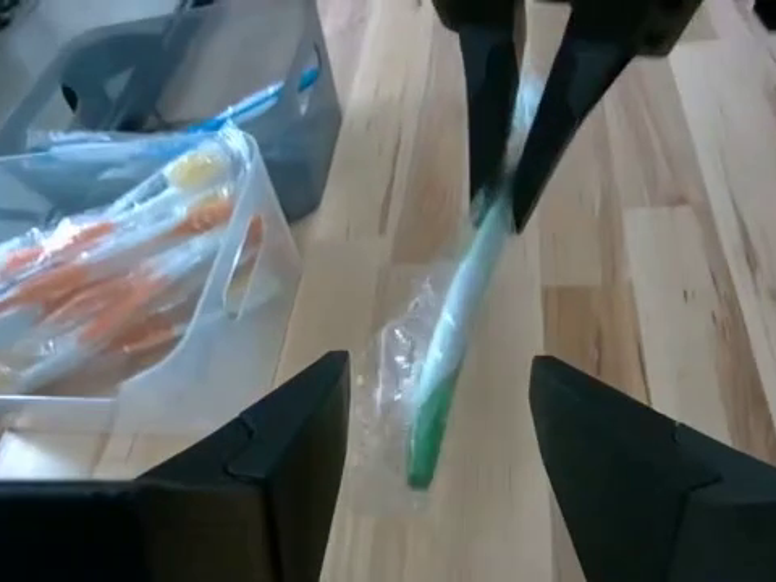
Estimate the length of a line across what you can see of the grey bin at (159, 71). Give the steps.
Actual size ≈ 21.3 cm
Opposite edges: (57, 57), (339, 119)
Size in pixels = √((339 − 57)² + (119 − 57)²) = 289 px
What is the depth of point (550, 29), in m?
0.387
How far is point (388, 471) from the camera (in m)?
0.231
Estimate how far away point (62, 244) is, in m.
0.245
